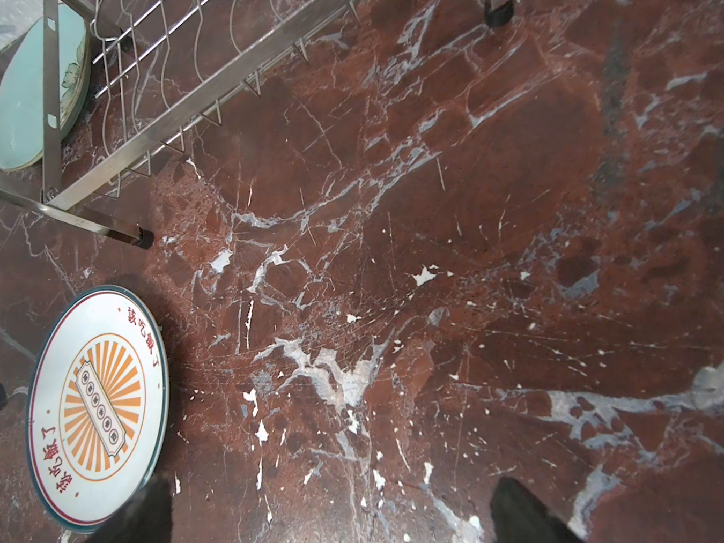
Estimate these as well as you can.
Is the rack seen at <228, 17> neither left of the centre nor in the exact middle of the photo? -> no
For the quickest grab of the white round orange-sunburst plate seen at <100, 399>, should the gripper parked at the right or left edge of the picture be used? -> left
